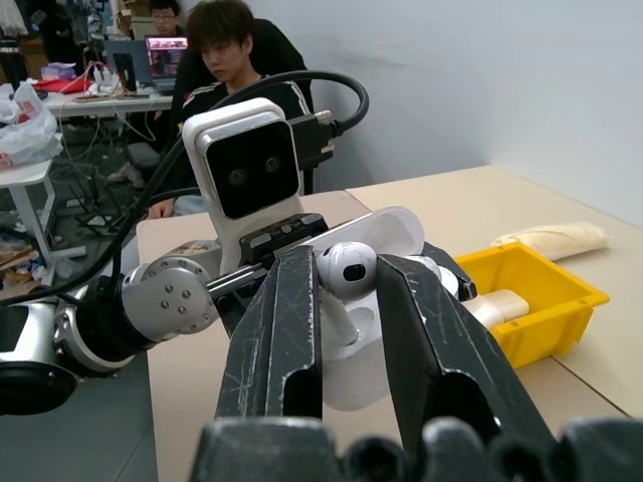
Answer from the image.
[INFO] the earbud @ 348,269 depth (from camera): 9.7 cm
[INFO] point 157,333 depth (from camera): 26.6 cm
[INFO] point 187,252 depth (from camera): 25.7 cm
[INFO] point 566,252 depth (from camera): 53.7 cm
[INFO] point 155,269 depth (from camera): 25.5 cm
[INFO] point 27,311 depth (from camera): 28.0 cm
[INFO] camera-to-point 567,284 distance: 40.9 cm
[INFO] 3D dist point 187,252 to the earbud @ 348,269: 18.4 cm
